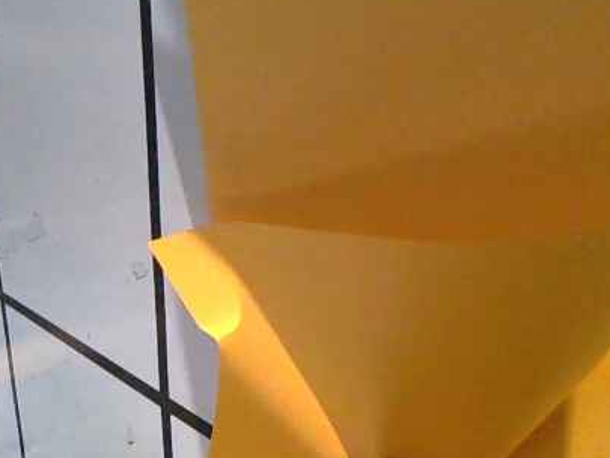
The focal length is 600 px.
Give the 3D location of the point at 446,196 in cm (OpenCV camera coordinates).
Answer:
(1.8, -0.4, 7.6)

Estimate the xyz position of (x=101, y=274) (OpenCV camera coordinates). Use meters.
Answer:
(-0.050, 0.012, 0.152)

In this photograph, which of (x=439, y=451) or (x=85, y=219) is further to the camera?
(x=85, y=219)

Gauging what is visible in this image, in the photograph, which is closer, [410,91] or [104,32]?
[410,91]

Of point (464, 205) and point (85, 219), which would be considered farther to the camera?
point (85, 219)

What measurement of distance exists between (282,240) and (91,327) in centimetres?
8.6

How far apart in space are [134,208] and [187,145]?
0.086ft

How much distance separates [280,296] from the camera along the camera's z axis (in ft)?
0.325

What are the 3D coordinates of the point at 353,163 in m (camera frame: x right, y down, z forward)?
(0.007, -0.009, 0.087)

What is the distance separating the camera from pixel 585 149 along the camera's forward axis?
63 mm

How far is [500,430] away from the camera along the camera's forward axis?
0.242 ft

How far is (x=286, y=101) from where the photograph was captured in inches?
3.75

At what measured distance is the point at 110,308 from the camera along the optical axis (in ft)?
0.497

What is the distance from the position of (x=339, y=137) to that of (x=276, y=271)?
2.5cm

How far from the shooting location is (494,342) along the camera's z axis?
0.236ft

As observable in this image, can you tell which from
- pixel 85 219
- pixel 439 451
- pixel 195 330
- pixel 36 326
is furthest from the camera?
pixel 36 326

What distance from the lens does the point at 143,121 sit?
12.7 cm

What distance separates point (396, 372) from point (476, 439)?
1.4 cm

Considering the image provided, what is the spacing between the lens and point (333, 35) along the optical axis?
0.284ft

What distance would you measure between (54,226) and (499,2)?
0.136 m

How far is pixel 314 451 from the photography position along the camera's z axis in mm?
102

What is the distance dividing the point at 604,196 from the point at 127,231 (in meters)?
0.106

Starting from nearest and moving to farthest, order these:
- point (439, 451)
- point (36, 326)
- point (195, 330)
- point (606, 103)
point (606, 103), point (439, 451), point (195, 330), point (36, 326)
